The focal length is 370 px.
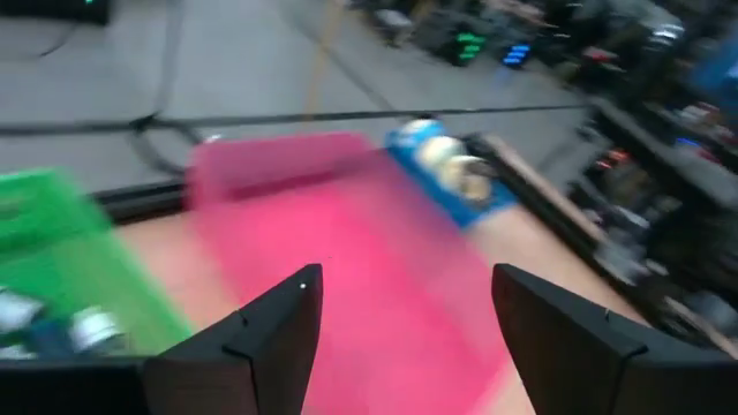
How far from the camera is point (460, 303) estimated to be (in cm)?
35.6

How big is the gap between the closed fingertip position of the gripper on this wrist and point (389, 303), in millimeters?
234

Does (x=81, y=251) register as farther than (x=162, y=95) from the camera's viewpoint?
No

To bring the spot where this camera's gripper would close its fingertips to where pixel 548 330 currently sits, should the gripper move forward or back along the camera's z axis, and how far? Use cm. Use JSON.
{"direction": "back", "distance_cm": 3.1}

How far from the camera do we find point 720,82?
0.818 meters

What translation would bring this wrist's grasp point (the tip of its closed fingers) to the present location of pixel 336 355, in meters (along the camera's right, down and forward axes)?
(-0.037, 0.087, 0.166)

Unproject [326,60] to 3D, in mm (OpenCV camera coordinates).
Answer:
(-357, -1206, 2958)

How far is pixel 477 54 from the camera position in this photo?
497.2cm

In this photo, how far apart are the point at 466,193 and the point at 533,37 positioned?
563.9 cm

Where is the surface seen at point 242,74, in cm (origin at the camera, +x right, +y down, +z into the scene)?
(-76.9, -82.2, 221.5)

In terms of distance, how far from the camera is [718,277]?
19.08 inches

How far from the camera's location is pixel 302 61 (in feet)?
8.955

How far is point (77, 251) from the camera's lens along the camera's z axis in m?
0.215

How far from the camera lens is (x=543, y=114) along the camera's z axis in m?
4.808

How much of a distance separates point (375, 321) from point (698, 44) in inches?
38.22

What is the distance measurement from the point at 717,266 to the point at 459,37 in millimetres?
4451

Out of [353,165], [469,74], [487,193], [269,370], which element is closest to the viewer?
[269,370]

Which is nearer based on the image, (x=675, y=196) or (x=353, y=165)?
(x=353, y=165)

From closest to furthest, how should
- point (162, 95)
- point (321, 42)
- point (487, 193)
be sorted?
point (487, 193), point (162, 95), point (321, 42)

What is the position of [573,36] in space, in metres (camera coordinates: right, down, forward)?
(2.748, -2.402, 5.046)

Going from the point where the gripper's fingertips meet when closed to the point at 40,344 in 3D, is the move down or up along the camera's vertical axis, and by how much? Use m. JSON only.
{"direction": "down", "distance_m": 0.047}

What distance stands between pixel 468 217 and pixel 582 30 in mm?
5846

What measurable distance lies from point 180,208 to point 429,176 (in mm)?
260

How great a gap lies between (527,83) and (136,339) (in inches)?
232.68

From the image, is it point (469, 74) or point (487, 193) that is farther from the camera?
point (469, 74)

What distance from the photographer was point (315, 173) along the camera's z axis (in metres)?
0.384

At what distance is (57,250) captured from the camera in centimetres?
22.7
